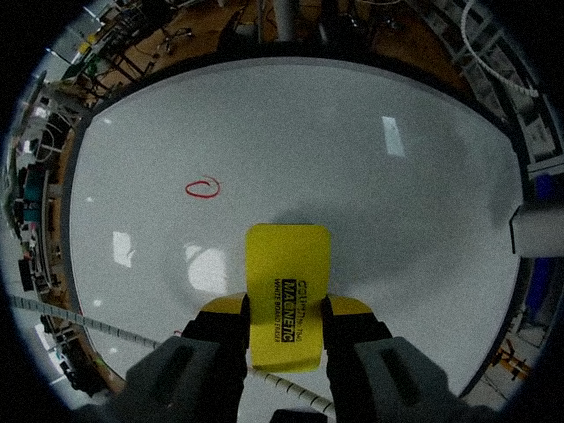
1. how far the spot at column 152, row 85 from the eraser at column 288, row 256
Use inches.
Between the spot at column 152, row 85 and the eraser at column 288, row 256, the distance is 11.9 in.
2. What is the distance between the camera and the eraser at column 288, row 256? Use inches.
The camera sees the eraser at column 288, row 256 at a depth of 3.7 in.
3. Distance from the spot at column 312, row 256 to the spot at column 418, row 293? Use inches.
The distance separating the spot at column 418, row 293 and the spot at column 312, row 256 is roughly 5.1 in.
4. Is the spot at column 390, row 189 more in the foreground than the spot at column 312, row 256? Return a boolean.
False
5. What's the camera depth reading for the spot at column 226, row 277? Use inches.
The z-distance from the camera to the spot at column 226, row 277 is 5.8 in.
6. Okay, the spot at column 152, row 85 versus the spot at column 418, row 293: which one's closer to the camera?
Looking at the spot at column 152, row 85 and the spot at column 418, row 293, what sits nearer the lens is the spot at column 418, row 293.
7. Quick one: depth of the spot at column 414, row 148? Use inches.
From the viewpoint of this photo, the spot at column 414, row 148 is 5.4 in away.
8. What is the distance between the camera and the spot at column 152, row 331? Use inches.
From the viewpoint of this photo, the spot at column 152, row 331 is 6.0 in away.
